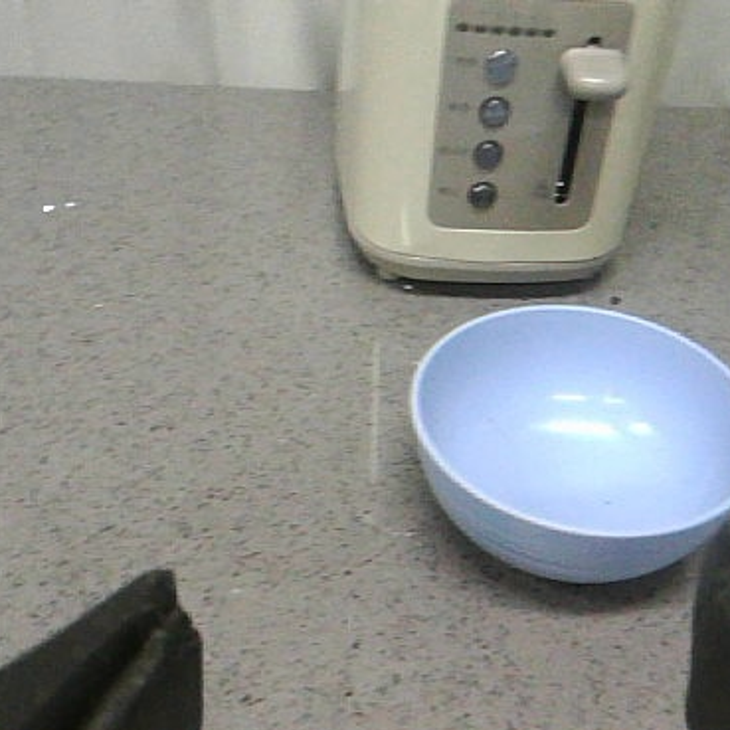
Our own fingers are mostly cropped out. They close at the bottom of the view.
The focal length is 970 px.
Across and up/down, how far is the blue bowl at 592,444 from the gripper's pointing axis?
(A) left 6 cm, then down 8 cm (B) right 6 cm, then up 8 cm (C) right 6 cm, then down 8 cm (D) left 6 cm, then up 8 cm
C
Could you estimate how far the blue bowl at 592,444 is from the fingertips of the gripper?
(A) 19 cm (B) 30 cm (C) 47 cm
B
